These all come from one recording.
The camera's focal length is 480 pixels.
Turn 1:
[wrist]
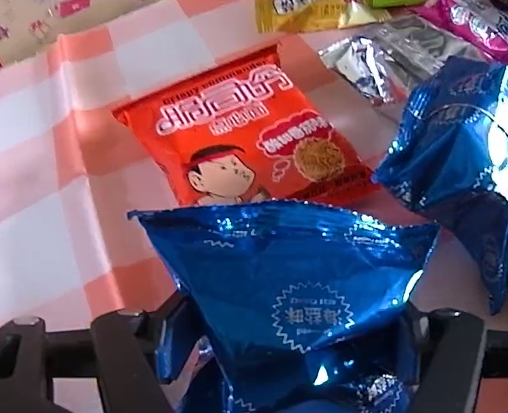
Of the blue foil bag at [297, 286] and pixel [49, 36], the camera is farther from pixel [49, 36].
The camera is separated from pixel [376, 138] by 229 mm.
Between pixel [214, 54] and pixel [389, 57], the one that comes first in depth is pixel [389, 57].
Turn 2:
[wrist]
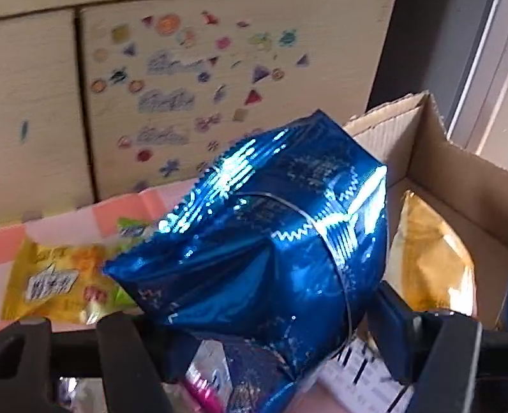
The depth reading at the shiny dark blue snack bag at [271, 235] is 101 mm.
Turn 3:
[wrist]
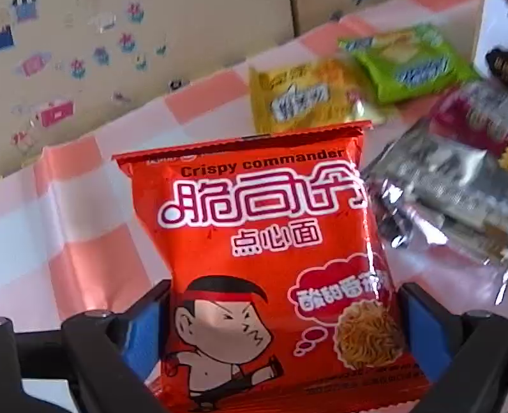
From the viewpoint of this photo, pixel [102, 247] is 249 mm away.
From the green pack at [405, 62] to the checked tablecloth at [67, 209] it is 226 mm.
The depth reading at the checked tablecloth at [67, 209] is 271 mm.
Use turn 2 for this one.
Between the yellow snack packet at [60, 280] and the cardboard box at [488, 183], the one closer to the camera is the yellow snack packet.
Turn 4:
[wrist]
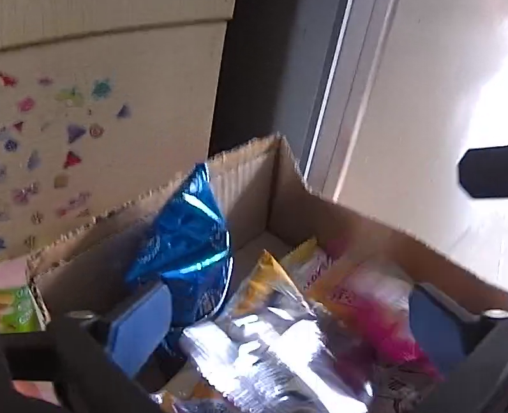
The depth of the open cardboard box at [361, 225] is 302 mm.
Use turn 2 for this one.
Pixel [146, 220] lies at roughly 340 mm from the camera.
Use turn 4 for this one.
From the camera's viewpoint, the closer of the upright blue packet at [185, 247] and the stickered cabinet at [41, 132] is the upright blue packet.
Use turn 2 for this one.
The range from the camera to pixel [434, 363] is 77 mm.
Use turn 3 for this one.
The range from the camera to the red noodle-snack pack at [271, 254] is 135 mm.
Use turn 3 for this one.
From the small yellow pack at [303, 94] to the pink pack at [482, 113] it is 108 mm.
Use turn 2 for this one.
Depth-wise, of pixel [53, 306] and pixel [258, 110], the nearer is pixel [53, 306].
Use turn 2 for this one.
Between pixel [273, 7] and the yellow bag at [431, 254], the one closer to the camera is the yellow bag at [431, 254].
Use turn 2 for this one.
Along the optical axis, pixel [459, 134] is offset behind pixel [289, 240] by 336 mm.
